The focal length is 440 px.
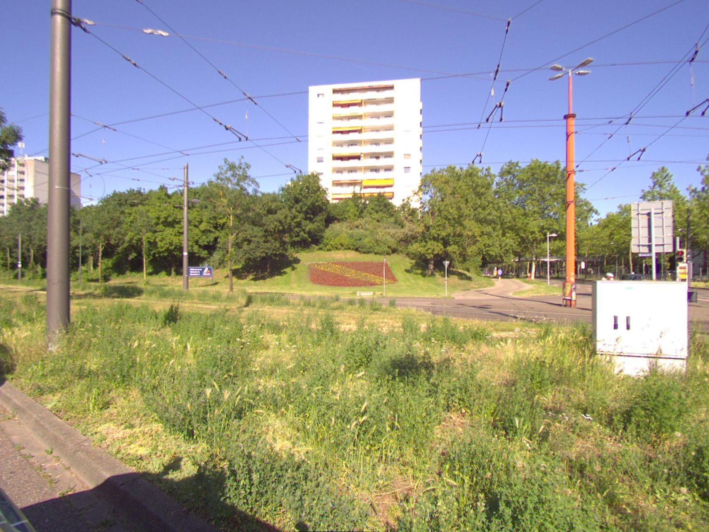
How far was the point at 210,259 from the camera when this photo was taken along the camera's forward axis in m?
55.4

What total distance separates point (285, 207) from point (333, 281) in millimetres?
12346

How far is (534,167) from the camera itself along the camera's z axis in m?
71.6

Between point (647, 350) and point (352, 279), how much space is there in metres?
39.0

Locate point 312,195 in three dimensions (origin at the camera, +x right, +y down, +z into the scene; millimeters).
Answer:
(-5173, -8397, 54008)

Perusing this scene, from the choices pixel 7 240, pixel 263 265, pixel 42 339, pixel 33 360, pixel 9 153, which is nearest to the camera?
pixel 33 360

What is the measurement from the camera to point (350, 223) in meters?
57.3

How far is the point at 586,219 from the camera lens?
2679 inches

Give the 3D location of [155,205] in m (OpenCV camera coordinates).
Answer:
(-24.50, -7.22, 53.40)

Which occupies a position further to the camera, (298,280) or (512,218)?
(512,218)

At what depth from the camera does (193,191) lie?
66.3m

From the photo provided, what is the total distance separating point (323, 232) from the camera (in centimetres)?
5567

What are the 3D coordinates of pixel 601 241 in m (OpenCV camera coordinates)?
(42.53, -4.05, 78.25)

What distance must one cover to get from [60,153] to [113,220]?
34.2 metres

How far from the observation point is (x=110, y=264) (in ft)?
226

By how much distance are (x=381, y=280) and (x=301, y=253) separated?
43.1 feet

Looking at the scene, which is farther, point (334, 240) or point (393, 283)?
point (334, 240)

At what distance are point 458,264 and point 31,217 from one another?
48974 mm

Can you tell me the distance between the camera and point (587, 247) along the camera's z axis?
81148 millimetres

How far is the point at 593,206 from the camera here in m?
71.5

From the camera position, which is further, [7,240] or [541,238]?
[541,238]

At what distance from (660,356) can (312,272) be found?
4232 centimetres

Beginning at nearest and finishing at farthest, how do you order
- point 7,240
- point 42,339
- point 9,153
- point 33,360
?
point 33,360, point 42,339, point 9,153, point 7,240
